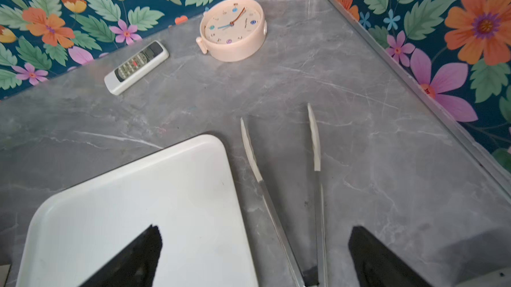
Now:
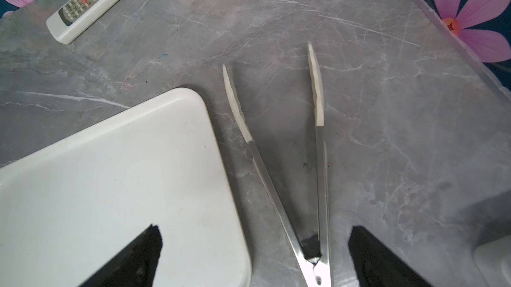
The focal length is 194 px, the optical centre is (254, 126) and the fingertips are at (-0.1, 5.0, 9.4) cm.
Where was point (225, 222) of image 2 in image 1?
[237, 251]
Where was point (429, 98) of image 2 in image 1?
[407, 151]
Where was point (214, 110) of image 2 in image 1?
[232, 153]
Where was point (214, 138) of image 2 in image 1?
[231, 177]
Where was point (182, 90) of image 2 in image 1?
[207, 136]
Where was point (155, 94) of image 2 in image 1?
[184, 138]
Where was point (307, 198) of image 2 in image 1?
[308, 233]
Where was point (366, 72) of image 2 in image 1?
[355, 127]
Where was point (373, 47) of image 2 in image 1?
[360, 107]
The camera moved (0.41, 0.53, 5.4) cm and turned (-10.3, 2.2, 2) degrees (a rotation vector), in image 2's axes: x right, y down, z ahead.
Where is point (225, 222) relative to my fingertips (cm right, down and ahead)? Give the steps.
Match in image 1: (237, 251)
Lens distortion: small, but non-square pixels can throw off triangulation
Depth by eye ≈ 19.5 cm
Right of the camera ≈ -2.9 cm
Down from the camera ≈ 9.1 cm
Offset = (right, down, depth) - fingertips = (-2.9, 9.1, 19.5) - (-0.1, 5.0, 9.4) = (-2.8, 4.1, 10.1) cm
Between the fingers? no
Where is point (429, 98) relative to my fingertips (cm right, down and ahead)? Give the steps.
Match in image 1: (407, 151)
Lens distortion: small
With the camera's turn undone = (407, 151) rotated by (10.3, -2.2, -2) degrees = (395, 111)
Disparity in x = 395 - 429 = -34 px
Pixels from centre = 395 - 254 = 141 px
Depth = (focal length * move right - pixels from centre * move ahead) / disparity = (194 * 0.41 - 141 * 5.4) / (-34) = (79.54 - 761.4) / (-34) = -681.86 / (-34) = 20.1 cm
Right of the camera = (x - centre x) * depth / focal length = (429 - 254) * 20.1 / 194 = 18.1 cm
Down from the camera = (y - centre y) * depth / focal length = (98 - 126) * 20.1 / 194 = -2.9 cm
Offset = (right, down, depth) - fingertips = (18.1, -2.9, 20.1) - (-0.1, 5.0, 9.4) = (18.2, -7.9, 10.7) cm
Between the fingers? no
